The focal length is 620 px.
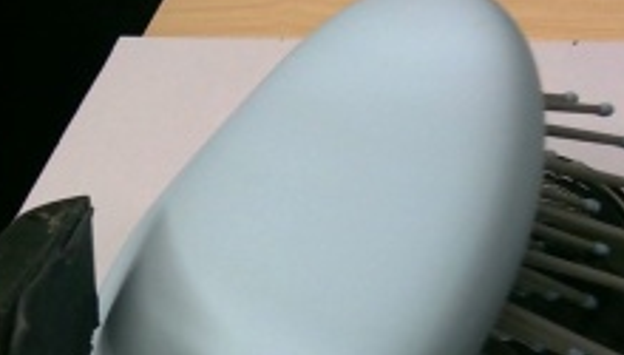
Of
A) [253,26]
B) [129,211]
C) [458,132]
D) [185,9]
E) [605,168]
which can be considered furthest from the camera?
[185,9]

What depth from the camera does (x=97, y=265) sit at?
1.418ft

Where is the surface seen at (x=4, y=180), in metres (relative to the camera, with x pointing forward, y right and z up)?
(1.237, -0.650, -0.005)

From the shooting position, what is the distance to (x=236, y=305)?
0.311 ft

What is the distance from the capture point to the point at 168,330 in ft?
0.30

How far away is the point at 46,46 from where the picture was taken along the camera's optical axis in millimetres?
1258

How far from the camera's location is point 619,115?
308 mm

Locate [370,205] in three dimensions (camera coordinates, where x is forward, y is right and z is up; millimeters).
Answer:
(87, 8, -4)

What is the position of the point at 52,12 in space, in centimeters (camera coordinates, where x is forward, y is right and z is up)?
(124.9, -54.5, 34.6)

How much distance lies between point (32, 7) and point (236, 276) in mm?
1299

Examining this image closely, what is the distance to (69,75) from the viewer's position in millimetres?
1319

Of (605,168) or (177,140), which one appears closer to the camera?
(605,168)

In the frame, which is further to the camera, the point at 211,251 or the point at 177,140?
the point at 177,140

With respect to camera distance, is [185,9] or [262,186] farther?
[185,9]

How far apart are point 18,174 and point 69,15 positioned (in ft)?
1.18

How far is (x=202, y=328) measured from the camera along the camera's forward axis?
98 millimetres

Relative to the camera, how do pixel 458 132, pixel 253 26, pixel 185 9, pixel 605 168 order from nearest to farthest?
pixel 458 132
pixel 605 168
pixel 253 26
pixel 185 9

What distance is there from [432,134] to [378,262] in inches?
0.73

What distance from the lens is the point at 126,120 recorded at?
0.50m

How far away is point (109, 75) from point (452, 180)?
0.52 metres

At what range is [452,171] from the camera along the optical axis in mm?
82

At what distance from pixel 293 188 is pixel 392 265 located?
21mm
